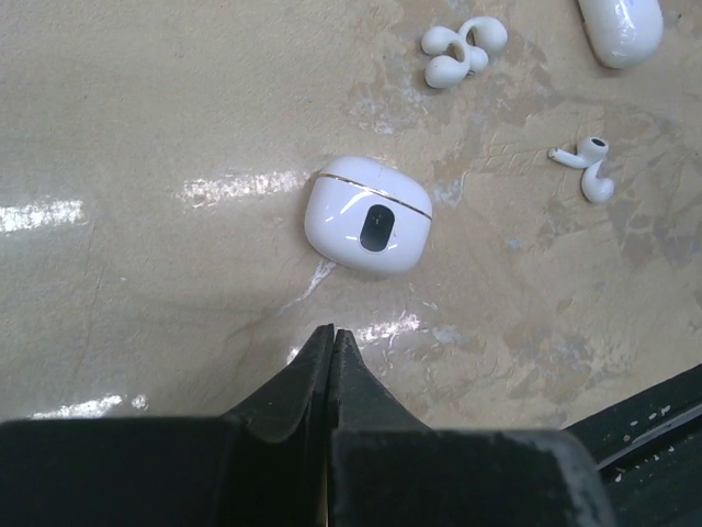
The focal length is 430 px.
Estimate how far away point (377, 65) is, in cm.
19.7
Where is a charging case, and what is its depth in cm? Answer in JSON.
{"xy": [369, 213], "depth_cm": 16.9}
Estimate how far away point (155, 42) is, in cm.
16.3
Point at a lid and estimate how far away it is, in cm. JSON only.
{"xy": [384, 180], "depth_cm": 17.3}
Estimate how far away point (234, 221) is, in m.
0.174
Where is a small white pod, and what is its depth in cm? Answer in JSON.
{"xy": [625, 27], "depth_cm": 22.6}
